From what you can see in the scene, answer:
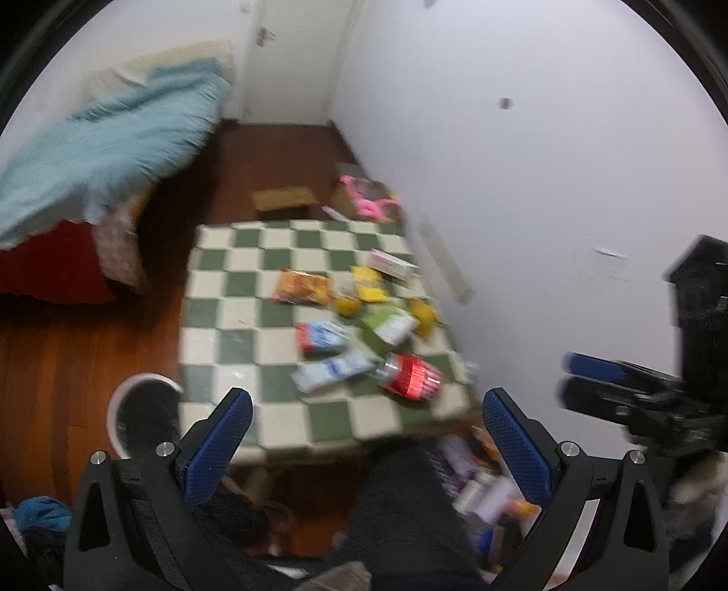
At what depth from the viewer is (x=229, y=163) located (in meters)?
1.571

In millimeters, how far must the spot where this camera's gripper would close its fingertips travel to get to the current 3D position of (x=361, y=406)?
365

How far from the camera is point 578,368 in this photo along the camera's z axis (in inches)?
7.02

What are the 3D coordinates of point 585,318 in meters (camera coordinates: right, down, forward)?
(0.556, 0.025, 0.551)

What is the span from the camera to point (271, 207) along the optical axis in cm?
107.3

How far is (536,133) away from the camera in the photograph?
22.69 inches

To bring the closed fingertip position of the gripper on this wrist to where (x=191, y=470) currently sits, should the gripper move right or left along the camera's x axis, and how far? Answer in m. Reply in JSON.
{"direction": "left", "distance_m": 0.052}

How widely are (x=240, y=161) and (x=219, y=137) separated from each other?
1.903ft

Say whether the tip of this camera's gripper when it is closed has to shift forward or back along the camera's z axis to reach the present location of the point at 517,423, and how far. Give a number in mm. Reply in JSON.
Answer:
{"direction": "back", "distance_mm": 49}

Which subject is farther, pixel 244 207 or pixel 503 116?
pixel 244 207

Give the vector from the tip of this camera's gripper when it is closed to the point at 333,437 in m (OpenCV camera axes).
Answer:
(-0.056, 0.177, 0.294)

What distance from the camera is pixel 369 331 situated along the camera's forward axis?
511 mm

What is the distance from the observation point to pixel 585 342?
1.806ft

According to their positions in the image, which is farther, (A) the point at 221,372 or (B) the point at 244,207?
(B) the point at 244,207

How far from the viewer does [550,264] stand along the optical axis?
640 millimetres

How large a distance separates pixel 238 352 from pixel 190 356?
9.4 cm

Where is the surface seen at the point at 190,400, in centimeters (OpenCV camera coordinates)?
(-29.8, 15.6, 38.5)

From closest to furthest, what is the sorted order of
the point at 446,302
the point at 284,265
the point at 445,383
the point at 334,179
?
1. the point at 445,383
2. the point at 284,265
3. the point at 446,302
4. the point at 334,179

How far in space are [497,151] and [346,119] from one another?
1.749m

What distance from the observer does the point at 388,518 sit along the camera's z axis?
1.132ft

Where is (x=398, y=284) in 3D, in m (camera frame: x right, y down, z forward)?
(0.075, -0.058, 0.668)

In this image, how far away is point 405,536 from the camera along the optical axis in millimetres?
296

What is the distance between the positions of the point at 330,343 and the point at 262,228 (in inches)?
14.74

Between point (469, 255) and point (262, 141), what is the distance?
1.937 metres

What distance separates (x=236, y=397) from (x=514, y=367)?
2.882 feet

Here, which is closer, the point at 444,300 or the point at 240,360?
the point at 240,360

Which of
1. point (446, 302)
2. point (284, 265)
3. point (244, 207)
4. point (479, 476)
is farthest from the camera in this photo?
point (244, 207)
